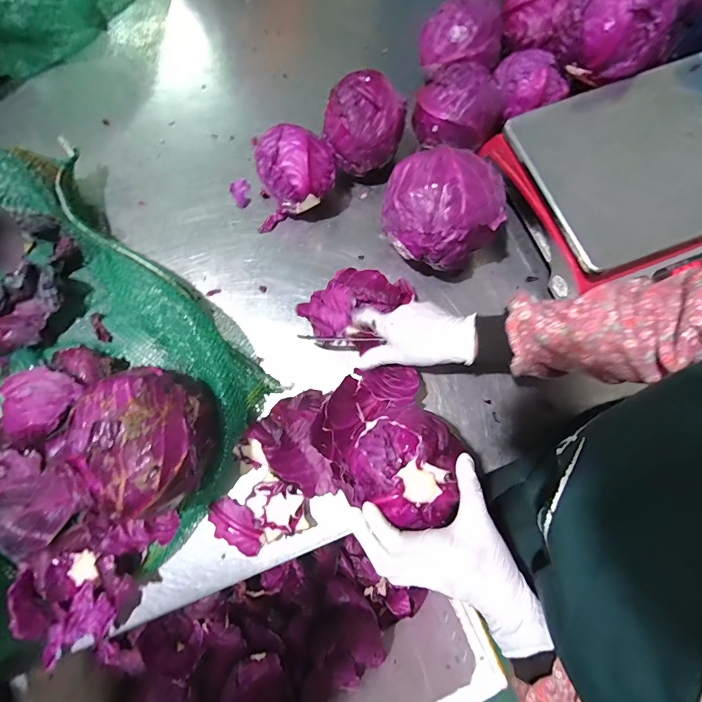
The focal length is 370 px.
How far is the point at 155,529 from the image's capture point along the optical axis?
438mm

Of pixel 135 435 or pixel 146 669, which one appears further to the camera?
pixel 146 669

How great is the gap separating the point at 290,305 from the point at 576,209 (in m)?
0.36

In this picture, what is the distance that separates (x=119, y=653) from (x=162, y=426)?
57.0 cm

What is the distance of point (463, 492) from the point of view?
34.6cm

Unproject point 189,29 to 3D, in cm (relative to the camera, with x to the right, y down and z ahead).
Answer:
(-26.9, -53.6, 62.0)

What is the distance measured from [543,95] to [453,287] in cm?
27.8

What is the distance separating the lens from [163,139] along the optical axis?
0.58m

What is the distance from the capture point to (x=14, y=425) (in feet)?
1.47

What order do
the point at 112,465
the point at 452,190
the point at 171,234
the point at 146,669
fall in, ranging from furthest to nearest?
the point at 146,669 > the point at 171,234 > the point at 452,190 > the point at 112,465

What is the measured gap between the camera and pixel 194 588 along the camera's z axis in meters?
0.43

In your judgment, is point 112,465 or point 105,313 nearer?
point 112,465

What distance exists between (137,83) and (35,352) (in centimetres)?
46.0

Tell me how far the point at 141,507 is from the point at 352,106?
1.683 feet

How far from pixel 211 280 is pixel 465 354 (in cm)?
36.0

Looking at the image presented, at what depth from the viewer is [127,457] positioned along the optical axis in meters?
0.34

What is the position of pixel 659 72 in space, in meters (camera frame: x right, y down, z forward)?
(0.380, -0.344, 0.458)

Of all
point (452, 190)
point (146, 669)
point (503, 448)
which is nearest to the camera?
point (452, 190)

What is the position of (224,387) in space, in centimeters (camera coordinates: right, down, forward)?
(-14.5, 4.2, 42.4)

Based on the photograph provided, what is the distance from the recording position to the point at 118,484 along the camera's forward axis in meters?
0.34

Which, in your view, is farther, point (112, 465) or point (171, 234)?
point (171, 234)

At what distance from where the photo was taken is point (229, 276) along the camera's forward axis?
52.7cm

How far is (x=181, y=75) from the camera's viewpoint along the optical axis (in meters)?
0.61
